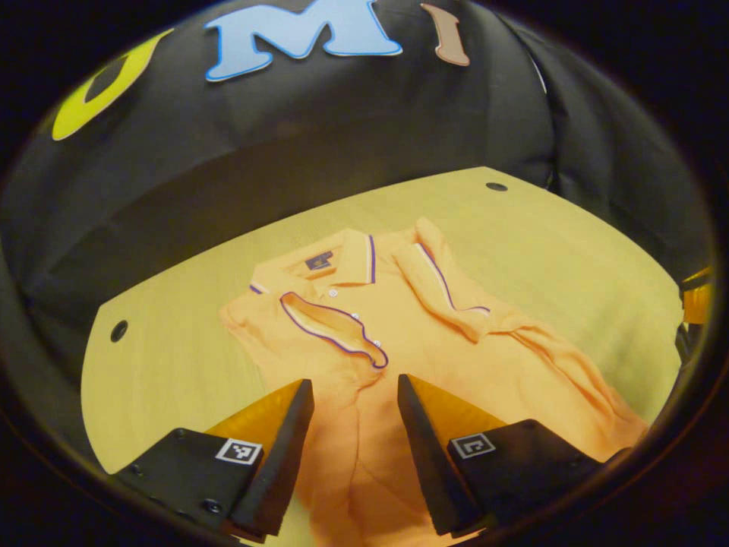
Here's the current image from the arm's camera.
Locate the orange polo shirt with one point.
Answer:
x=427, y=357
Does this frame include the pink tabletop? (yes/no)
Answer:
no
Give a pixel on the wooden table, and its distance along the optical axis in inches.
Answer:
x=168, y=380, 7.1 inches
